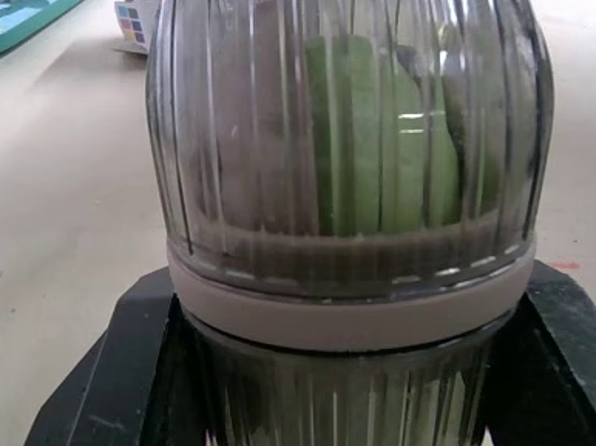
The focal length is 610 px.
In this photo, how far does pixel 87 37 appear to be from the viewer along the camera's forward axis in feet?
1.311

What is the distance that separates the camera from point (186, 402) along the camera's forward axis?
73 millimetres

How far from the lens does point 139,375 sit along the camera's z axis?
0.063 m

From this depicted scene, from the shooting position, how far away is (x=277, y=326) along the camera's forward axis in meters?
0.061

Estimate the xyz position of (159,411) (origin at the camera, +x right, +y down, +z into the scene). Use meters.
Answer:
(-0.014, 0.019, 0.061)

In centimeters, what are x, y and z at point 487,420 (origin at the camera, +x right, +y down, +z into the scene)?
(2.5, 2.6, 8.2)

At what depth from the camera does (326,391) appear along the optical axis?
0.065 meters

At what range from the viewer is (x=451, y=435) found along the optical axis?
0.245ft

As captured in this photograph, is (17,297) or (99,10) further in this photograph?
(99,10)

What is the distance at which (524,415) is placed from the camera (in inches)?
2.77

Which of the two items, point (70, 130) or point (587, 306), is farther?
point (70, 130)

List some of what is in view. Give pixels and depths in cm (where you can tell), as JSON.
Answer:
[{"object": "lid", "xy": [244, 70], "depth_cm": 5.8}, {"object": "pale band", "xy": [354, 309]}]

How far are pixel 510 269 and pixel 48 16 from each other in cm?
43.4

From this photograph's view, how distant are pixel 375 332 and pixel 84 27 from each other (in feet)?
1.377

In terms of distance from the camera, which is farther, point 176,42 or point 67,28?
point 67,28

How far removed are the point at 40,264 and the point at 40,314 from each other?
0.025 metres

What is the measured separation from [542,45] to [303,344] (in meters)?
0.040

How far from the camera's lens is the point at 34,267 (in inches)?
7.85
